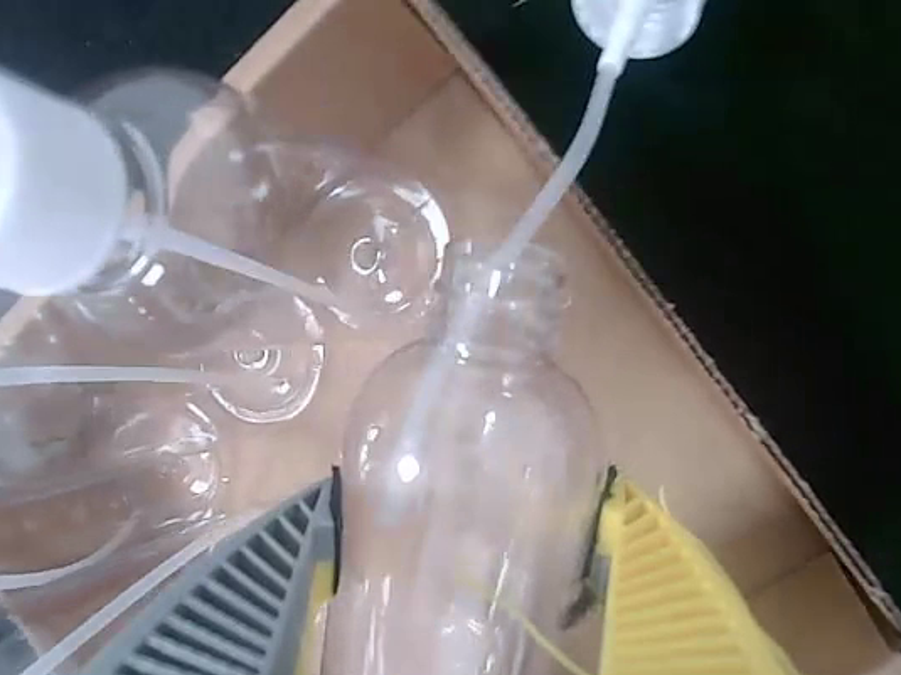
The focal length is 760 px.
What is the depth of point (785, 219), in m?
0.168
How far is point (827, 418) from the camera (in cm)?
17.1
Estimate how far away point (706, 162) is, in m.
0.173
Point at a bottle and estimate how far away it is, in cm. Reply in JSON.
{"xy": [472, 492], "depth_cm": 11.7}
